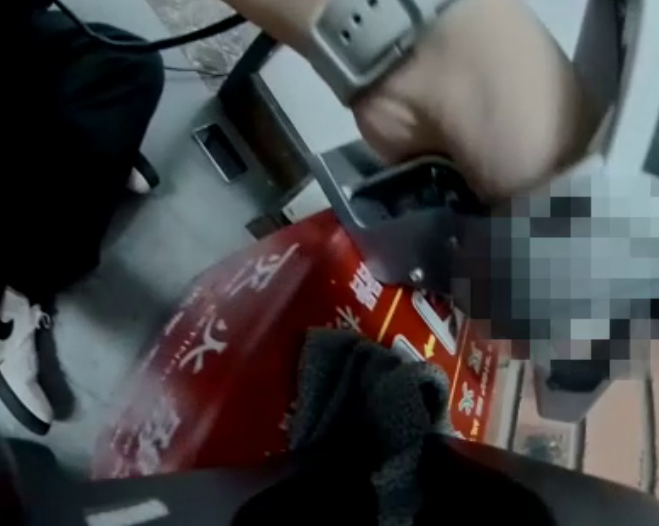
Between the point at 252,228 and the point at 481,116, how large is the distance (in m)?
0.676

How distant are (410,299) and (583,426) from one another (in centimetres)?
18.6

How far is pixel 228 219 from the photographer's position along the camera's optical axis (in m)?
0.674

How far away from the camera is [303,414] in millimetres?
78

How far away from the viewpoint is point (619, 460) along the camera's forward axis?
71 millimetres

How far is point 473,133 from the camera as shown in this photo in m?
0.066

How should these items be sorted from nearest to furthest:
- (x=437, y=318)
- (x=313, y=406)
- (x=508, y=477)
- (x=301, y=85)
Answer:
(x=508, y=477) → (x=313, y=406) → (x=437, y=318) → (x=301, y=85)

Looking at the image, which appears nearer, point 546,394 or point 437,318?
point 546,394

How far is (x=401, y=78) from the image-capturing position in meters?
0.081

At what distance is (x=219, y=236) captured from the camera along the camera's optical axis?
65.6 cm

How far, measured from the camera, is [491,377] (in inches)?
6.97

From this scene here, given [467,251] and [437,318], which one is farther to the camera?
[437,318]

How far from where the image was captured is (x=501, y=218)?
0.061 meters

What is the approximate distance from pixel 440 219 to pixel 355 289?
49 millimetres

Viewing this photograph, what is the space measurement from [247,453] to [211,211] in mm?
668

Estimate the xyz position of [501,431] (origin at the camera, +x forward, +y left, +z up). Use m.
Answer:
(0.157, -0.143, -0.147)

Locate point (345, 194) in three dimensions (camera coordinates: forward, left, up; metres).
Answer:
(0.116, -0.007, 0.031)

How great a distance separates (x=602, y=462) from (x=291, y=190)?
719mm

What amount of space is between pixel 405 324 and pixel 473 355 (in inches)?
3.51

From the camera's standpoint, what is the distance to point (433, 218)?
0.303ft

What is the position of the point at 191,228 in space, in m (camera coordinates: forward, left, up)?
(0.615, 0.329, 0.087)

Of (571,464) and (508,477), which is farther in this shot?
(571,464)

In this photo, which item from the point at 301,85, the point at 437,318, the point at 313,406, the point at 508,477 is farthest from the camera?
the point at 301,85
